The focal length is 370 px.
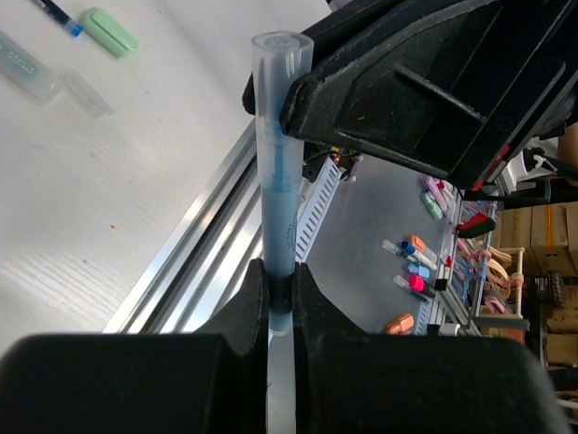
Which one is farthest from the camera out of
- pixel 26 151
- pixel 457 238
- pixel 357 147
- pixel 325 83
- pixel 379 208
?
pixel 457 238

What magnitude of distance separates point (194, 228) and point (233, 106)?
6.24 inches

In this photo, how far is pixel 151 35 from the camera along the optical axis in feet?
1.195

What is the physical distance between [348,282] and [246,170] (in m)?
0.240

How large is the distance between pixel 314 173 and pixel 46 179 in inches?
12.84

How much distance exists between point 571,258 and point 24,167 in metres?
3.646

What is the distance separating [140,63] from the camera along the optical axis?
351 millimetres

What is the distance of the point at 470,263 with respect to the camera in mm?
2190

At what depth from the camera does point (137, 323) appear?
0.318 m

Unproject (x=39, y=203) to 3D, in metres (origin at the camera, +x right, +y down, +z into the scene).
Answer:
(-0.189, -0.011, 0.274)

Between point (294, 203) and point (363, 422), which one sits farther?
point (294, 203)

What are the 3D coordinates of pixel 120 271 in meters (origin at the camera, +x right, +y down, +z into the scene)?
(-0.145, 0.047, 0.312)

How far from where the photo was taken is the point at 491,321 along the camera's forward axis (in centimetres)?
191.3

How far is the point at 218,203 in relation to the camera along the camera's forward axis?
399 millimetres

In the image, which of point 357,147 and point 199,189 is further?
point 199,189

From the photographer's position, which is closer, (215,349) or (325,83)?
(215,349)

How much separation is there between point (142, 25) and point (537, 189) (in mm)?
2241

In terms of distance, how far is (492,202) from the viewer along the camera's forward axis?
2394 millimetres

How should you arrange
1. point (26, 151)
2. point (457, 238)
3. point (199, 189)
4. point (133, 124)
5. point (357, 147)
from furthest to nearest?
point (457, 238), point (199, 189), point (133, 124), point (26, 151), point (357, 147)

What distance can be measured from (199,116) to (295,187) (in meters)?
0.320

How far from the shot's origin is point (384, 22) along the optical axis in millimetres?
91

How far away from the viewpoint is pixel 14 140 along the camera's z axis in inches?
10.54

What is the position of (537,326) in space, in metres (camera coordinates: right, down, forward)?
(1.926, 0.848, 2.781)
